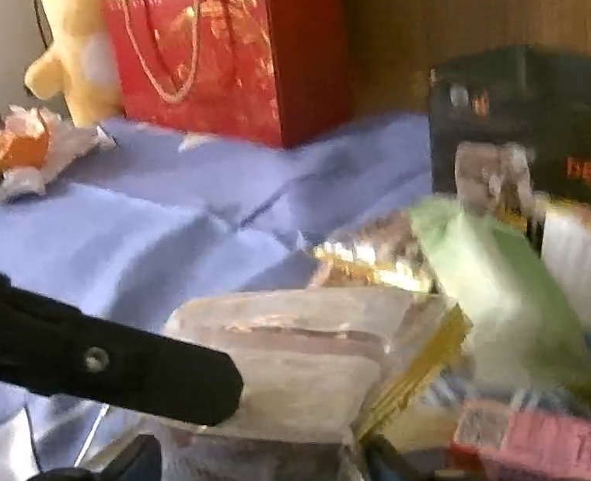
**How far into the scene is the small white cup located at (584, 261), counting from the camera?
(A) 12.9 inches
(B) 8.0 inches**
(B)

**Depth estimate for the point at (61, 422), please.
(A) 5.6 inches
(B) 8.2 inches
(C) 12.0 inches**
(B)

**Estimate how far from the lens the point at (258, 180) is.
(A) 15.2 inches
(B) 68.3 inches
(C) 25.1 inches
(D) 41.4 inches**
(A)

